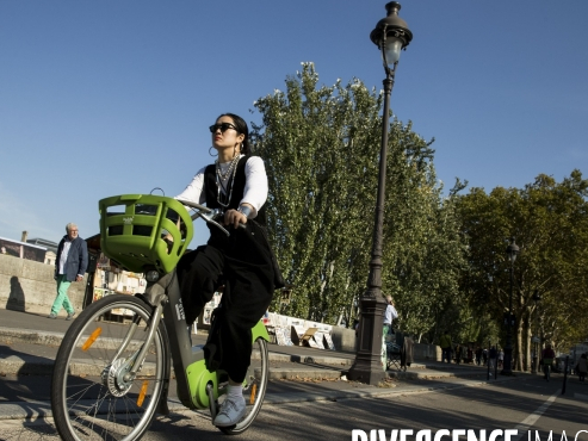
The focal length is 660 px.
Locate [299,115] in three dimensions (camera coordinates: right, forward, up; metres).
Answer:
(0.29, 32.21, 5.13)

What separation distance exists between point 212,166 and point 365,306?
8.17m

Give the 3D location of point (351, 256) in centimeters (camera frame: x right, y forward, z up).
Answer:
(296, 3413, -188)

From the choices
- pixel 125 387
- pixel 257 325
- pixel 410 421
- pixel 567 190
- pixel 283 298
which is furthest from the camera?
pixel 567 190

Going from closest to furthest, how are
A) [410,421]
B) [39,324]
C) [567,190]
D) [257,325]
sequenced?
1. [257,325]
2. [410,421]
3. [39,324]
4. [567,190]

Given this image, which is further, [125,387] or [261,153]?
[261,153]

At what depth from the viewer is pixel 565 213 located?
44.7 metres

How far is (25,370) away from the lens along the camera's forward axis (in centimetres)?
584

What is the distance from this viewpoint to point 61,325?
10627 millimetres

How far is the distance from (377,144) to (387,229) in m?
4.56

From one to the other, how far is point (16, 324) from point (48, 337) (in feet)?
5.11

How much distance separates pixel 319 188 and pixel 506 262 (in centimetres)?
2069

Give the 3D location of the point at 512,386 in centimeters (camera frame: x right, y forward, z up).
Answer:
(652, 1960, -497)

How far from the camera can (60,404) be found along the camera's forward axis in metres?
2.98

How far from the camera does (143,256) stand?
11.2 ft

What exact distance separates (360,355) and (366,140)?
72.0 feet

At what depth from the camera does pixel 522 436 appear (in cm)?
655

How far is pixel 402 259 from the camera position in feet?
117

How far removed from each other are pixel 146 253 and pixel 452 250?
3768 centimetres

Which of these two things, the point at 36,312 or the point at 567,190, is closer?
the point at 36,312

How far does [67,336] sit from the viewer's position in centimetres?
308

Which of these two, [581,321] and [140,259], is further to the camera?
[581,321]

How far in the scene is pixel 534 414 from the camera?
9.70 m
